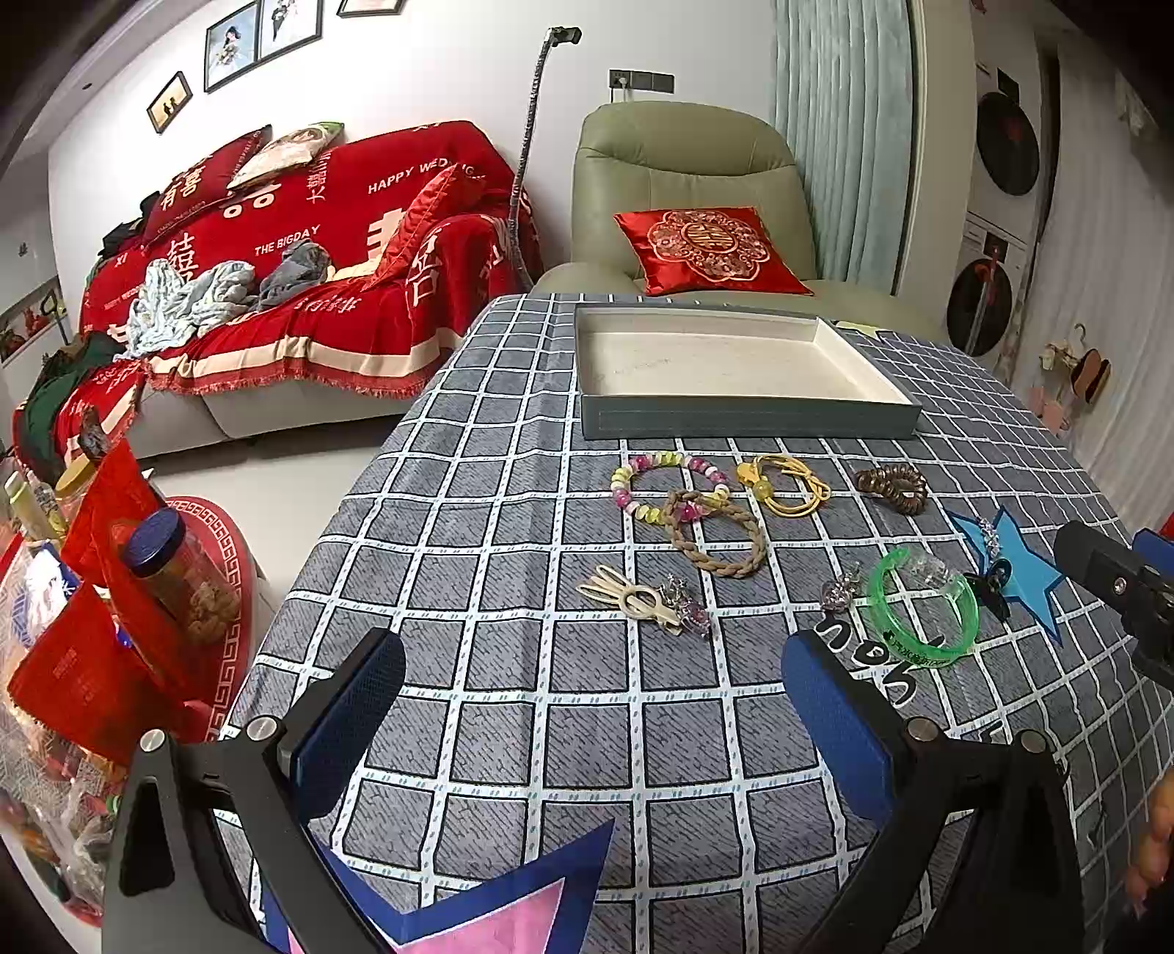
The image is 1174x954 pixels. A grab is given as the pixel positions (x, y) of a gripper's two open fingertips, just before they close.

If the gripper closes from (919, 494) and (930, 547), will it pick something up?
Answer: No

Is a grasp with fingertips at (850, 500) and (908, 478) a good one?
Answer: No

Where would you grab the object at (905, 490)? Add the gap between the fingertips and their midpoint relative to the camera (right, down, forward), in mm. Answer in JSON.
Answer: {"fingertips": [[890, 526], [891, 462]], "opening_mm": 81, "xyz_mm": [210, -8, 269]}

